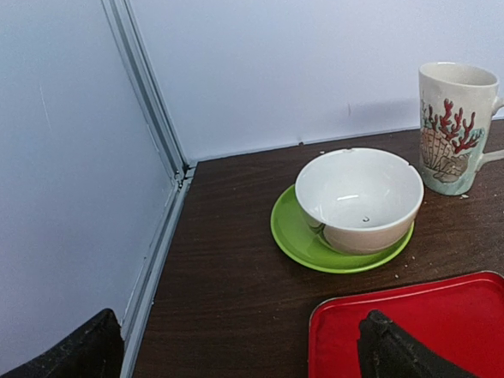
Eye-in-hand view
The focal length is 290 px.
[request] Relative to the hand, does the mug at (459, 99) fall on the left or right? Tell me briefly.
[reply] Right, judging by the image.
[request] What's the approach-axis offset to the mug at (459, 99) from the fingertips? Tell me briefly.
[reply] That'd be 16.4 centimeters.
[request] Relative move from jaws to the glossy red tray at (455, 314)? Tell me briefly.
[reply] 17.9 centimeters to the right, 8.5 centimeters down and 5.1 centimeters forward, gripper frame.
[request] Can you tell me the distance from the gripper's fingers to the white bowl at (363, 193)? Tell me briefly.
[reply] The white bowl at (363, 193) is 23.7 centimeters away.
[request] fingers to the green saucer at (304, 245) how far
Tell me briefly.
[reply] Around 19.2 centimeters to the green saucer at (304, 245).
[request] Where is the mug at (459, 99) vertically relative to where my hand is pointing, in the wrist camera image? Tell me briefly.
[reply] Around 7.0 centimeters up, I think.
